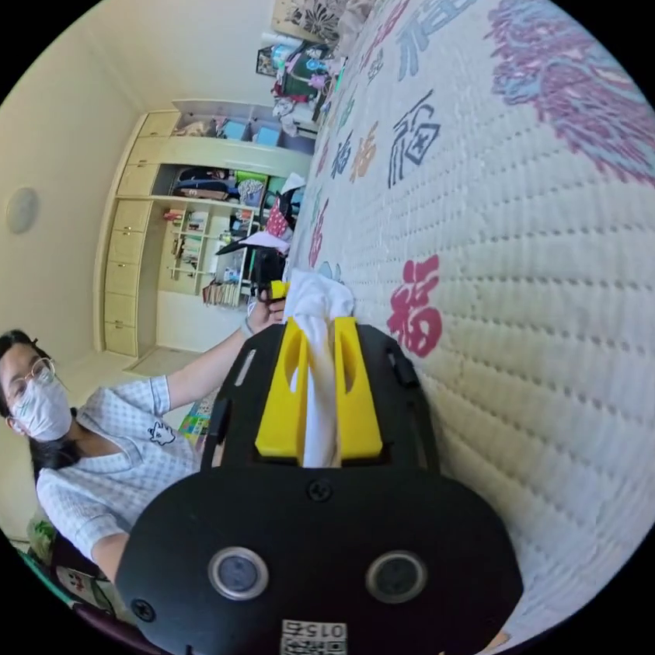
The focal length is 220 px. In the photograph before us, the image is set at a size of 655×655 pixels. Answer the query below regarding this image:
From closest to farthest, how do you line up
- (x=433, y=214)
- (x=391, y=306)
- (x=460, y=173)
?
(x=460, y=173), (x=433, y=214), (x=391, y=306)

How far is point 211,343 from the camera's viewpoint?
117.91 inches

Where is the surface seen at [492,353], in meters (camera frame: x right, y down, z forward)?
(0.058, 0.009, 0.063)

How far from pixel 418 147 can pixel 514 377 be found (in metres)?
0.149

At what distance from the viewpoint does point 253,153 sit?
209.0 centimetres

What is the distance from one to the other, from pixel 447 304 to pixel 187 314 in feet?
11.491

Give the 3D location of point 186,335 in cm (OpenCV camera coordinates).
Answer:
(-216.9, 12.5, 291.9)

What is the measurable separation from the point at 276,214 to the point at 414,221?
4.704ft

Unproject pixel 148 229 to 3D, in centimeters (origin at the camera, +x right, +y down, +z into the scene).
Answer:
(-228.3, -124.1, 202.7)

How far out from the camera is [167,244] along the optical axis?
8.283ft

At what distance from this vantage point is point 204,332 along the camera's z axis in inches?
116.31

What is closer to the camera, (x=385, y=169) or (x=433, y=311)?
(x=433, y=311)

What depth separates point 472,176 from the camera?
7.2 cm

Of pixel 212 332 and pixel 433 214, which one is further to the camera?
pixel 212 332

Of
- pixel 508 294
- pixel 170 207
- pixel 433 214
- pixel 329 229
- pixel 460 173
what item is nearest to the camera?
pixel 508 294

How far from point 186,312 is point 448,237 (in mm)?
3510

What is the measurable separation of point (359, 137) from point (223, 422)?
1.111 ft

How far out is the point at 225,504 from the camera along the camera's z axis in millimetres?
39

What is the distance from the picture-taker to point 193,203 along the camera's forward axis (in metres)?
2.168

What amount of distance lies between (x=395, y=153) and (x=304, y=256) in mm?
364

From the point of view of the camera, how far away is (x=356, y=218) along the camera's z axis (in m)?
0.210

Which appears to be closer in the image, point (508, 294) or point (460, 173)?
point (508, 294)

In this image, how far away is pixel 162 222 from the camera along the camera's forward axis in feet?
7.562
